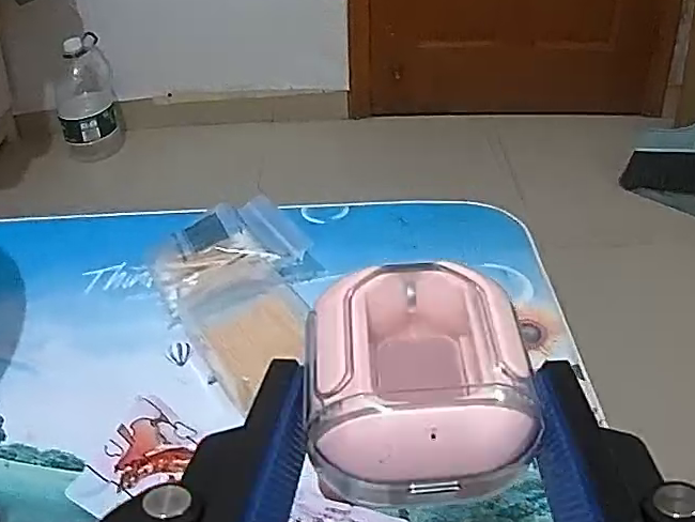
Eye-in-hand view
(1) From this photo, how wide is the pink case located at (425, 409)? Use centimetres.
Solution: 3.7cm.
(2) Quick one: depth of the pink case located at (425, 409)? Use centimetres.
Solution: 10.1cm.
